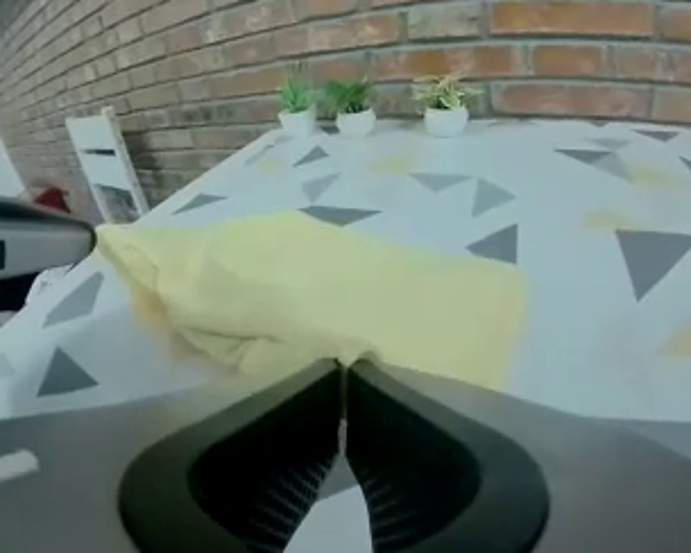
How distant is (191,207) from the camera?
416mm

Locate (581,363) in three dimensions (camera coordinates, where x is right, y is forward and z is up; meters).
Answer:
(0.133, 0.176, -0.056)

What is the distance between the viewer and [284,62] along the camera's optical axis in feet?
1.721

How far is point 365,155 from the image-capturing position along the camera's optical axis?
0.444 metres

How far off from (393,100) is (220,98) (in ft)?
1.263

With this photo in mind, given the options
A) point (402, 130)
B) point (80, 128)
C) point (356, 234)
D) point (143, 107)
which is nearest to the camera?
point (356, 234)

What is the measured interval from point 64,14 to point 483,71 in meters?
1.162

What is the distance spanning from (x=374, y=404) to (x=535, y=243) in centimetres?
22.3

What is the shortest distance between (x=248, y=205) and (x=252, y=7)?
39.4 cm

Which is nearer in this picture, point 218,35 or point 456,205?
point 456,205

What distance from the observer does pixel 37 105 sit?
3.315 feet

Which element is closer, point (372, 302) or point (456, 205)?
point (372, 302)

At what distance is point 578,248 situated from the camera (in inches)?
9.43

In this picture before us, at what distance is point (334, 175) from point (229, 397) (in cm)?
36.2

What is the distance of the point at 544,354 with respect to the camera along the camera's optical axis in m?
0.187

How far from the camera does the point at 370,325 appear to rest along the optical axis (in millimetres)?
231

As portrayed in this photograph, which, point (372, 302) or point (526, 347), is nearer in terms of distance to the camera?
point (526, 347)

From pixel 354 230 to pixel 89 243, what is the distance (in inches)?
8.56

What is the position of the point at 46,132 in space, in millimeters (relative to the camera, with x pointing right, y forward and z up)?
(-1309, 1102, 547)

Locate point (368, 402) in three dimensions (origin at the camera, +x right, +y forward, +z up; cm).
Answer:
(0.6, 9.9, -3.7)

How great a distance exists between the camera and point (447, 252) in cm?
27.0

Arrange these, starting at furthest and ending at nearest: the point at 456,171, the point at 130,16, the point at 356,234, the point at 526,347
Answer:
the point at 130,16
the point at 456,171
the point at 356,234
the point at 526,347

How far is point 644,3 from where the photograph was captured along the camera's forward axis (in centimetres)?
25.6
